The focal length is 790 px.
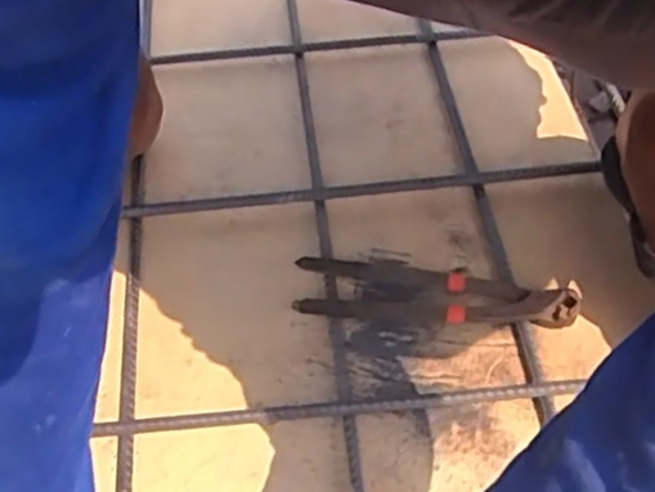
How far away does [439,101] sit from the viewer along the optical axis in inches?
30.37

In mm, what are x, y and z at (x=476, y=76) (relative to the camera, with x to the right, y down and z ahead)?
(151, -171, 794)

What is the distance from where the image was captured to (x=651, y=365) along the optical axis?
0.966ft

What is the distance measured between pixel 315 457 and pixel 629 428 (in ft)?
1.01

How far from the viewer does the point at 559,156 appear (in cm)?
72.6

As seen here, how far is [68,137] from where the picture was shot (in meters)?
0.34

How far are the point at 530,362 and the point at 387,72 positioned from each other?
35.2 cm

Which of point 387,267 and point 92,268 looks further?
point 387,267

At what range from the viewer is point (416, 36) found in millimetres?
833

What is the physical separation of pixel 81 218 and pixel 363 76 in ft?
1.65

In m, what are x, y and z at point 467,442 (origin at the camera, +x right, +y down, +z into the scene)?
(0.101, 0.142, 0.568)

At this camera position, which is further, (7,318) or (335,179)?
(335,179)

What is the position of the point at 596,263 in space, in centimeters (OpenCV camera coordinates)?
(22.8, 1.5, 66.6)

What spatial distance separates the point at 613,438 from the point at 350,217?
16.50 inches

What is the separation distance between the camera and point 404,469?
557 millimetres

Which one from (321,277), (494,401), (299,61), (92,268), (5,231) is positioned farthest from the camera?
(299,61)

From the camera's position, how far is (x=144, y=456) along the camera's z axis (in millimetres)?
557

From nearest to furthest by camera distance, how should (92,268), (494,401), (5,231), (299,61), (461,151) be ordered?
(5,231), (92,268), (494,401), (461,151), (299,61)

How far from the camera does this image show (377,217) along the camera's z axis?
69.5 centimetres

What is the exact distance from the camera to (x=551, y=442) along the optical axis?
0.32m

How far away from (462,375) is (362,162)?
0.748ft

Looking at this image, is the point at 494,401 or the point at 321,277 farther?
the point at 321,277

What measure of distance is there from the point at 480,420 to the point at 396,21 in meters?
0.49
